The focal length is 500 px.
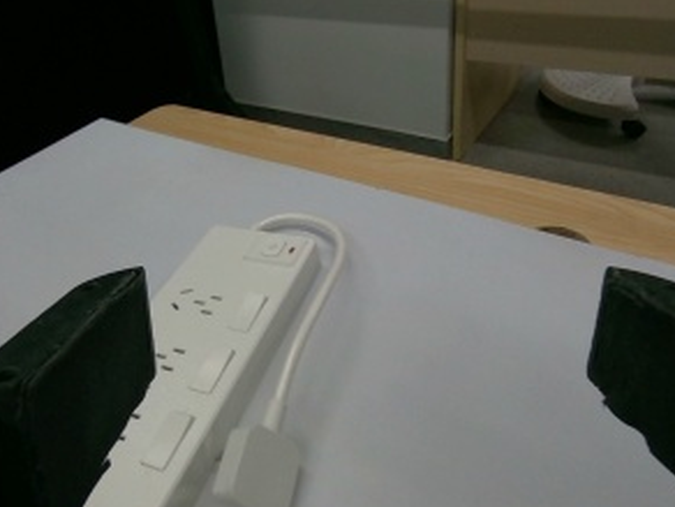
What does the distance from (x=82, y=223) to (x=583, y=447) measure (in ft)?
1.389

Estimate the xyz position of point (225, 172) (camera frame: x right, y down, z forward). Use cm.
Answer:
(-11.0, -7.9, 48.8)

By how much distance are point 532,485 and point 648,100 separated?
1948mm

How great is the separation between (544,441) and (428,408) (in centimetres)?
5.8

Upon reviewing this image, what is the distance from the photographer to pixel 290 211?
0.423 meters

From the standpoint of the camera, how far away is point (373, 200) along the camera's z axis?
423 millimetres

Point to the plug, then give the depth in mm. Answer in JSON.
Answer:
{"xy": [257, 471], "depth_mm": 224}

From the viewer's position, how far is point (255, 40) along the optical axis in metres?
1.706

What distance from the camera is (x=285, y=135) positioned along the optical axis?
579 mm

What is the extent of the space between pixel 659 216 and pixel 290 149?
0.352 metres

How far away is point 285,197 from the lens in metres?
0.440

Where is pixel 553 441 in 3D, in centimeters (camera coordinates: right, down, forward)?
(10.6, 9.2, 24.8)

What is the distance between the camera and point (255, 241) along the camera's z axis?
355 millimetres

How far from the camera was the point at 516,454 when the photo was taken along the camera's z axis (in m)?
0.245

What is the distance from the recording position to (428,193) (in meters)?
0.458

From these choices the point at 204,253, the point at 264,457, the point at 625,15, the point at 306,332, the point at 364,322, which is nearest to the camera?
the point at 264,457

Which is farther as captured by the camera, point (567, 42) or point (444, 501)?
point (567, 42)

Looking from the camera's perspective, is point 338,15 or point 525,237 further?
point 338,15
